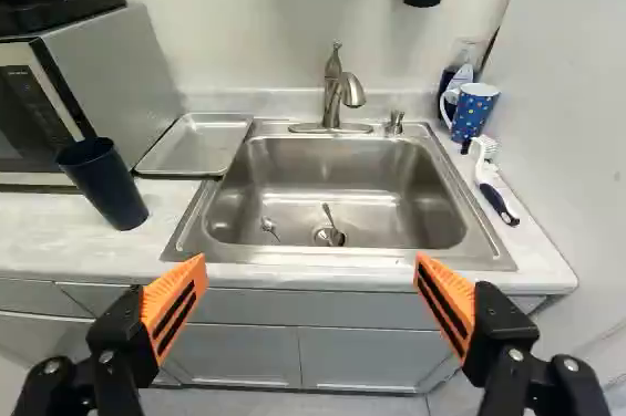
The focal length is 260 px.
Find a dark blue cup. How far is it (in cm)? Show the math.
Position in the image: (106, 184)
Edge pixels: (87, 199), (125, 165)
Apparent span = √((125 - 87)² + (199 - 165)²) = 51 px
True span ≈ 8.5 cm
Distance = focal length · true span / apparent span = 260 · 8.5 / 51 = 43.3 cm
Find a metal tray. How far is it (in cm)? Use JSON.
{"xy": [197, 148], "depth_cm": 73.2}
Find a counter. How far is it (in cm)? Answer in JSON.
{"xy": [44, 234], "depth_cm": 52.2}
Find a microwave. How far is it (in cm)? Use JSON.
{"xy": [115, 66], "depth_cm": 54.6}
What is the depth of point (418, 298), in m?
0.469
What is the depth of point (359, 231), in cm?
78.5
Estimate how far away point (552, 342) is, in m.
0.459
